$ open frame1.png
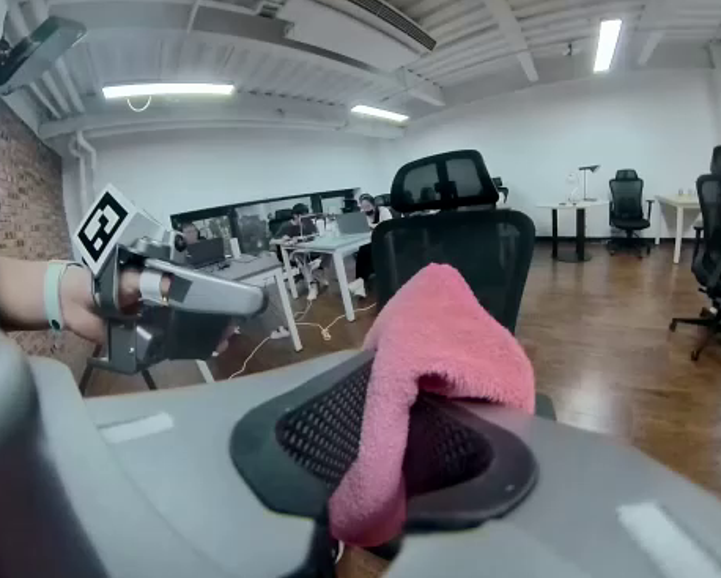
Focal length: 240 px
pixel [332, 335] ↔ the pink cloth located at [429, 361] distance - 207 centimetres
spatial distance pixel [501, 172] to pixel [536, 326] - 283 centimetres
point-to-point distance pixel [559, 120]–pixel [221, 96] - 478 centimetres
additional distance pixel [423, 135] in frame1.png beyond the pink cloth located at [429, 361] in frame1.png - 376 centimetres
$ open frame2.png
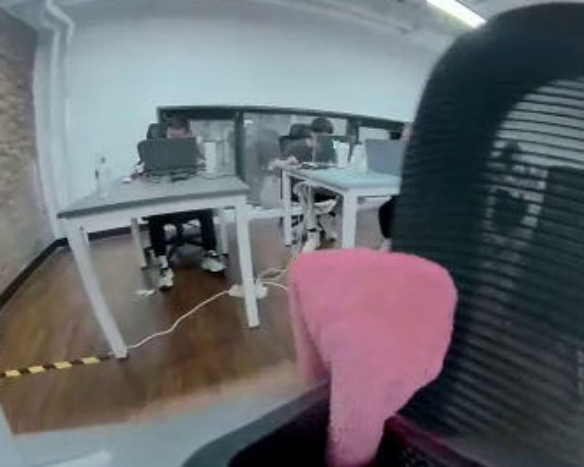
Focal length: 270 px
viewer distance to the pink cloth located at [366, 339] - 8 centimetres
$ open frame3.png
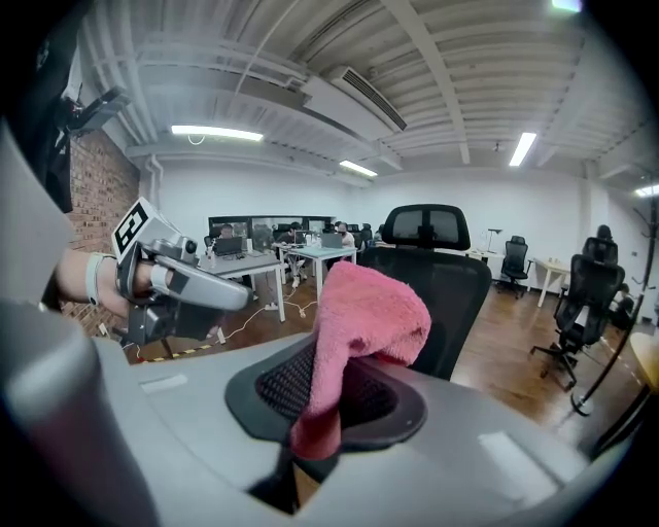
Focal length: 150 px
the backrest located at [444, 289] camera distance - 46 centimetres
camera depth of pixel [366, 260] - 67 centimetres
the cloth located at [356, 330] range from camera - 8 centimetres
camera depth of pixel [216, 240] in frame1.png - 206 centimetres
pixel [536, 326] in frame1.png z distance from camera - 156 centimetres
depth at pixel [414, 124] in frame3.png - 196 centimetres
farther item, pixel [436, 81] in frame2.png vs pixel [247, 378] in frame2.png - pixel [247, 378] in frame2.png
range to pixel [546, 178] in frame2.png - 6 centimetres
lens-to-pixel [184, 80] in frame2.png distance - 271 centimetres
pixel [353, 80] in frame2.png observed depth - 319 centimetres
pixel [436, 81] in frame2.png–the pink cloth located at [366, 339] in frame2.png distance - 12 centimetres
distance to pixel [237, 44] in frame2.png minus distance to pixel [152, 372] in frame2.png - 160 centimetres
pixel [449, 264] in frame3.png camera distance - 46 centimetres
